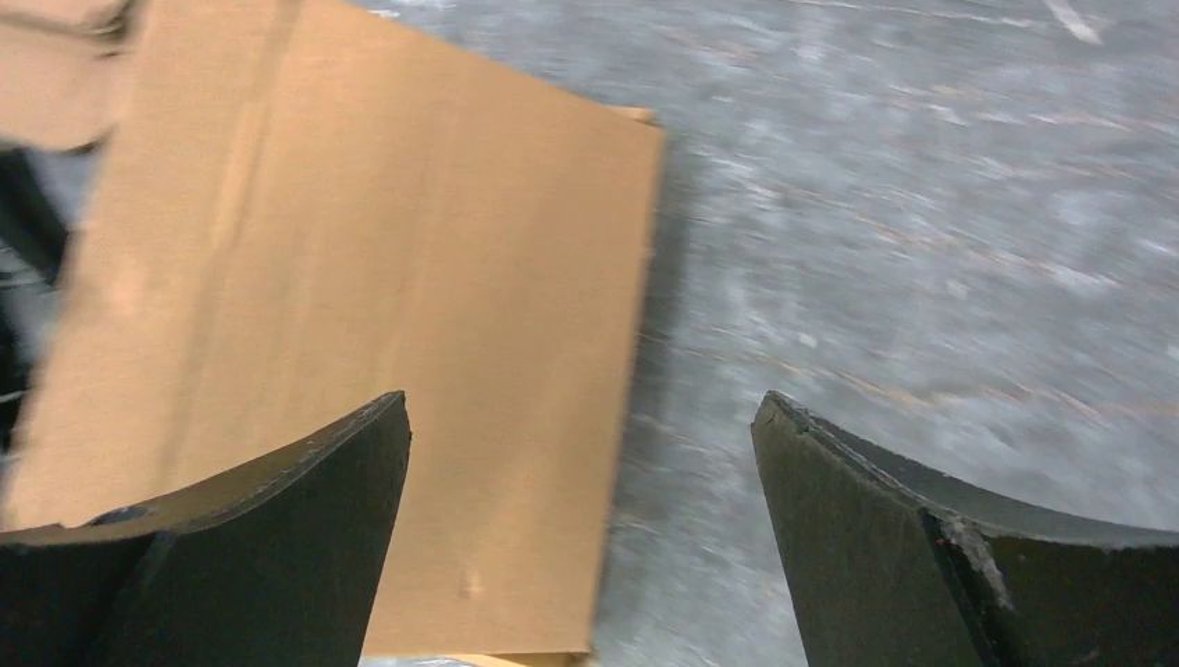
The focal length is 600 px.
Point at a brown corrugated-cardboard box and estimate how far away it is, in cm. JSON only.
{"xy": [366, 232], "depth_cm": 18.5}
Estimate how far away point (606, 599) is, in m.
0.233
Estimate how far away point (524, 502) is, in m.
0.200
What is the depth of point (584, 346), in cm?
21.1
